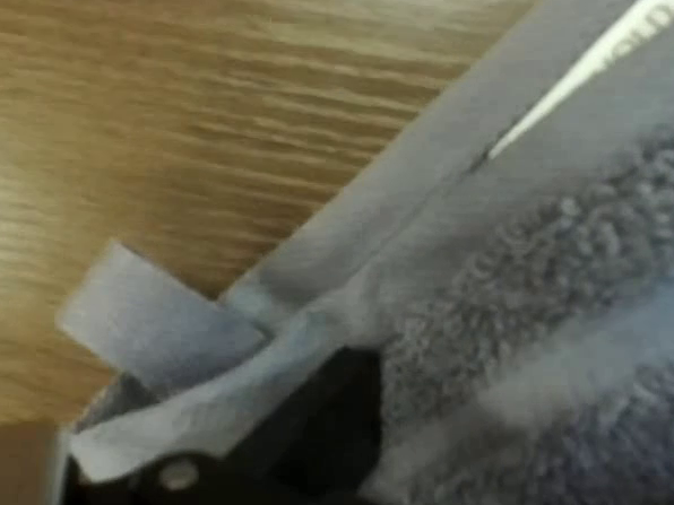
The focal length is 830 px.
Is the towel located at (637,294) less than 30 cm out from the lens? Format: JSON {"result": true}
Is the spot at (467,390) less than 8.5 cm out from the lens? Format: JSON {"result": false}
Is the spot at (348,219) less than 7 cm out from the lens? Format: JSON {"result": false}
